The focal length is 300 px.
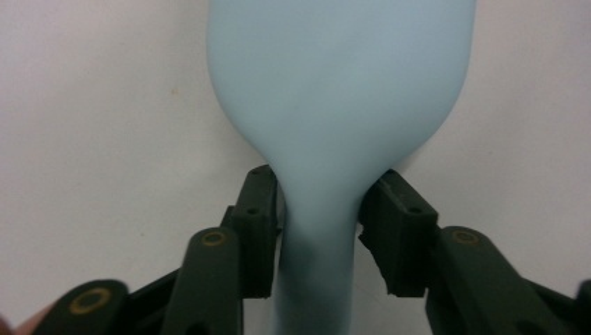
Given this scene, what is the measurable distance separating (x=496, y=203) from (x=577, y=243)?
1.28 inches

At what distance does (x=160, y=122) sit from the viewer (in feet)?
0.389

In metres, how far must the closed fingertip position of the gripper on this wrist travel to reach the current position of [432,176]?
0.043

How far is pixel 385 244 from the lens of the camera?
76mm

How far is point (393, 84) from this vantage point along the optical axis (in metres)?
0.076

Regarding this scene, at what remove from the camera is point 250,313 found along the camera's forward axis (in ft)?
0.347

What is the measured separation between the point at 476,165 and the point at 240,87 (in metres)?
0.092

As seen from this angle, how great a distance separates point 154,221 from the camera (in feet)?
0.380

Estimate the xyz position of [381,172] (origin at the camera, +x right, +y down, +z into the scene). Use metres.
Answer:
(0.024, 0.001, 0.084)

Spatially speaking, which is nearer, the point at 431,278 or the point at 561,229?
the point at 431,278

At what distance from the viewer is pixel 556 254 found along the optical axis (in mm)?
112

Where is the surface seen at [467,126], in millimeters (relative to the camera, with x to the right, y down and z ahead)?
(66, -16, 116)

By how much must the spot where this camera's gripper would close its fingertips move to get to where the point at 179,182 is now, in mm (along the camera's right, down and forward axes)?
(-55, -2, 3)

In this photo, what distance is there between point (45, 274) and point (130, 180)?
48 millimetres

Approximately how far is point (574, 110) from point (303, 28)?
113 mm

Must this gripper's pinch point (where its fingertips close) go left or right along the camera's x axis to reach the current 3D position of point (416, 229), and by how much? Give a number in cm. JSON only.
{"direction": "right", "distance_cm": 1.8}

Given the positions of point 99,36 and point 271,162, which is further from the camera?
point 99,36

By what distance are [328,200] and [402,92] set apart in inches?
1.32

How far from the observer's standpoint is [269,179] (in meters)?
0.089

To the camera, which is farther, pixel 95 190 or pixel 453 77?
pixel 95 190

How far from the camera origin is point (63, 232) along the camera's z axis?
0.116m

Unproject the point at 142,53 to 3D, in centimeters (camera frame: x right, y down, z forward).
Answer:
(-6.1, -4.6, 12.1)

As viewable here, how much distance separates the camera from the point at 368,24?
0.074m

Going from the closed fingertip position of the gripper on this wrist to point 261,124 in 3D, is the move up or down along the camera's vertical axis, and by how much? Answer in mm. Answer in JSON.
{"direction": "up", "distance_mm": 19}

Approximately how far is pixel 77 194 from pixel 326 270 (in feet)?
0.334
